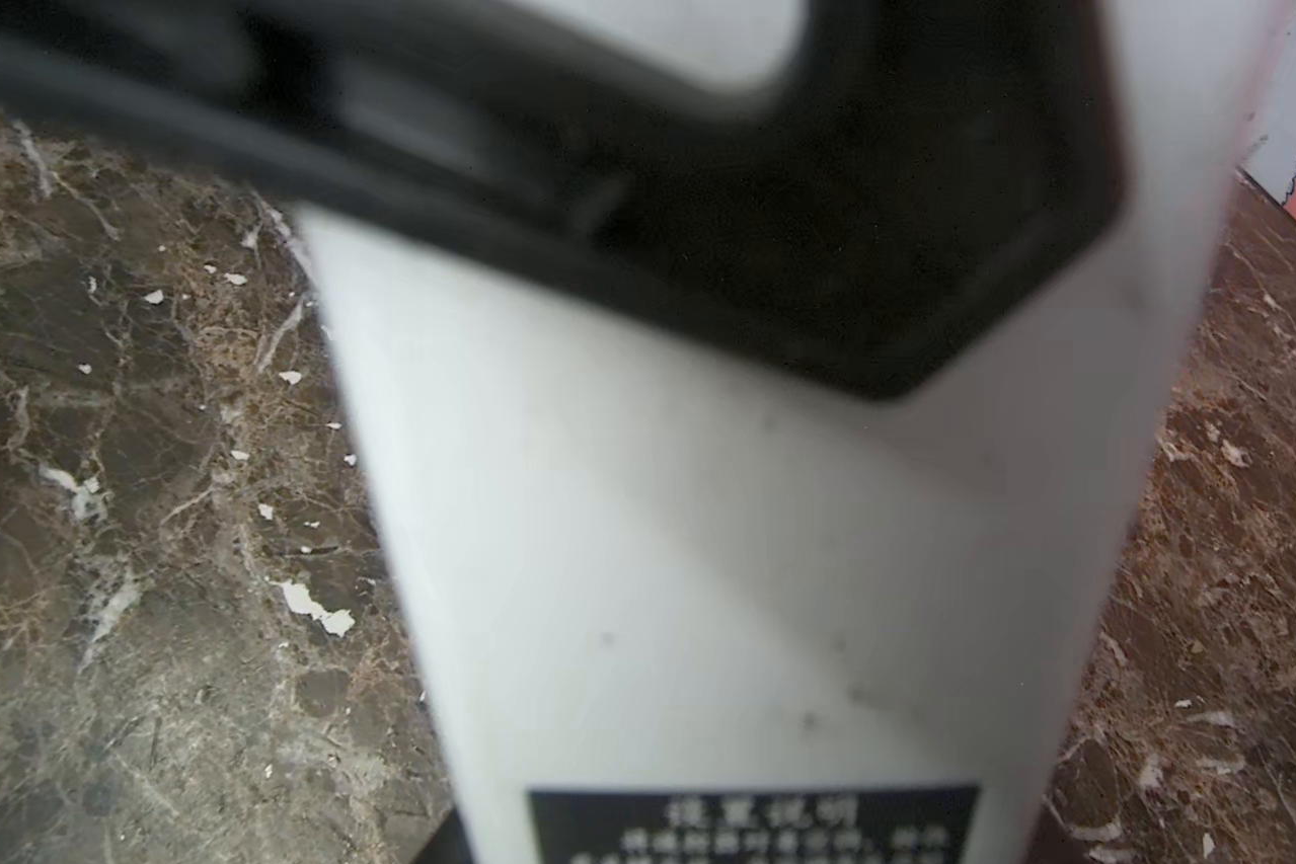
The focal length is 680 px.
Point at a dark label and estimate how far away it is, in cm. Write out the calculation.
Pixel: (826, 827)
Endpoints: (541, 852), (962, 847)
Span in the image = sqrt((962 - 541)^2 + (852 - 847)^2) = 421 px
Real span: about 3.3 cm
Distance = focal length * real span / span in the image = 680 * 3.3 / 421 = 5.3 cm
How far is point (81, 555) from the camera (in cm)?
25.2
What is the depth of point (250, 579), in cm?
25.9
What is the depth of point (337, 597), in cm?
26.1
